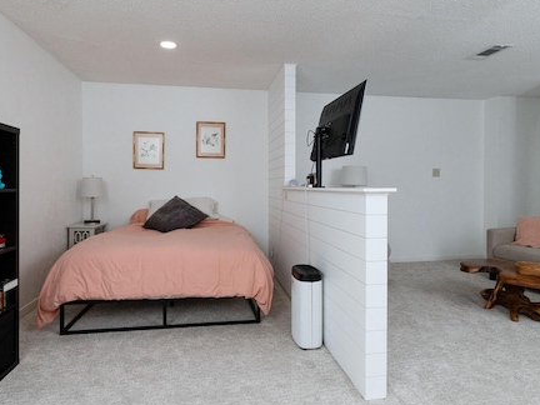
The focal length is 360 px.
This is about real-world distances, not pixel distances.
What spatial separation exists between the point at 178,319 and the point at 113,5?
7.76 ft

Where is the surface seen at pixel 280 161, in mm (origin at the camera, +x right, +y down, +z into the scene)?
(119, -451, 3994)

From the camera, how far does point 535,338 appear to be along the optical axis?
2.57m

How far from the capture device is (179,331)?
2.69m

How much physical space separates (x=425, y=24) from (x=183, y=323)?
299 centimetres

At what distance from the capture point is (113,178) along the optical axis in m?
4.54

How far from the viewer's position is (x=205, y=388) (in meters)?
1.92

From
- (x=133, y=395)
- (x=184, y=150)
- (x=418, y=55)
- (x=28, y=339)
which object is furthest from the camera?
(x=184, y=150)

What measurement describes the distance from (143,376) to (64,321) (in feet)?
3.47

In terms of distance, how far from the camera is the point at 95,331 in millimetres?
2647

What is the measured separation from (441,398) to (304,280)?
0.96 m

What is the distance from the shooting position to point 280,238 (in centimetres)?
402

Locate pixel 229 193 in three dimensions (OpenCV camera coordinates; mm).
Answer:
(-530, -126, 4753)

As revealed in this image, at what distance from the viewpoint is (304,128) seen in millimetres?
4957

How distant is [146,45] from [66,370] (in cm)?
261

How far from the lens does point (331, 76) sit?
4.16 m

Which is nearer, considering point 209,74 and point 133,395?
point 133,395

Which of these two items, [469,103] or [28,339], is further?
[469,103]

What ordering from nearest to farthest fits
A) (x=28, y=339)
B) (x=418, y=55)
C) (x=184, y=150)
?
(x=28, y=339), (x=418, y=55), (x=184, y=150)

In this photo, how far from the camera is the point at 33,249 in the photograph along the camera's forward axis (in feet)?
10.4

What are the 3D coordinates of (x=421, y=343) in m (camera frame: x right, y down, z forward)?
(1.04, 0.96, 2.48)

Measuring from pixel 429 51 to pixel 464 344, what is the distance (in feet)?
8.38

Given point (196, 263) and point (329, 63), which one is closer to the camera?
point (196, 263)
